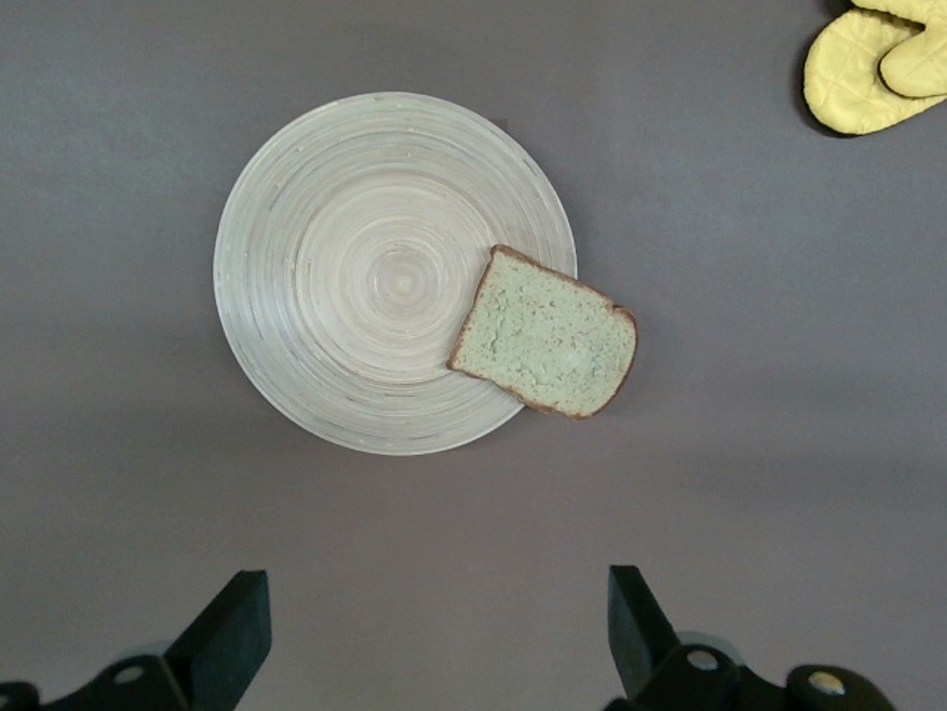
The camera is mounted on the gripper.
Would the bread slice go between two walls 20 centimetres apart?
yes
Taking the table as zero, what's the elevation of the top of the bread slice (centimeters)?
7.0
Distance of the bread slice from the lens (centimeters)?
47.5
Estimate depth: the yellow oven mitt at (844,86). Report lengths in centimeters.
48.2
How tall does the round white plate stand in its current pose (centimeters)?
3.2
